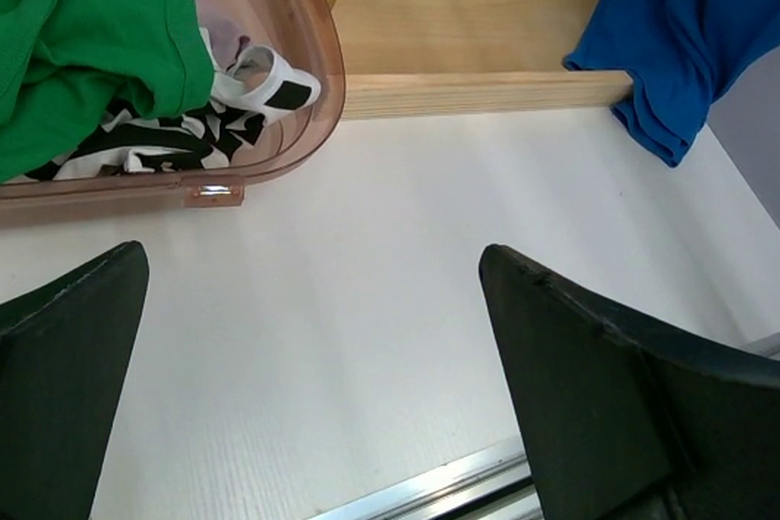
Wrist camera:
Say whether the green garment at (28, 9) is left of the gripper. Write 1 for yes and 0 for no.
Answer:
1
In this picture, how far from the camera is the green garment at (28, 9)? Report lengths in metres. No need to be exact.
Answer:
0.31 meters
